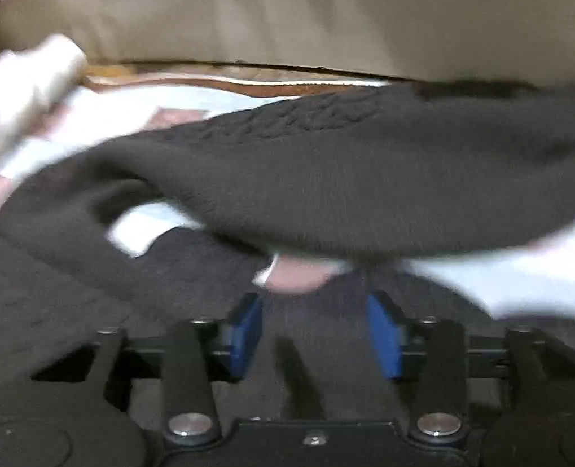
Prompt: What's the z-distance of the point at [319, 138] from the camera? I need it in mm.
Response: about 282 millimeters

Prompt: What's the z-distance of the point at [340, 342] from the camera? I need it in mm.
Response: about 193 millimeters

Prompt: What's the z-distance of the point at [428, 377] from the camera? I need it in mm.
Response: about 69 millimeters

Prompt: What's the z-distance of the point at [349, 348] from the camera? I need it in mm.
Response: about 190 millimeters

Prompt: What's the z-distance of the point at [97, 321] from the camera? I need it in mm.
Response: about 233 millimeters

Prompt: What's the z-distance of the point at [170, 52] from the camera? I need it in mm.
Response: about 446 millimeters

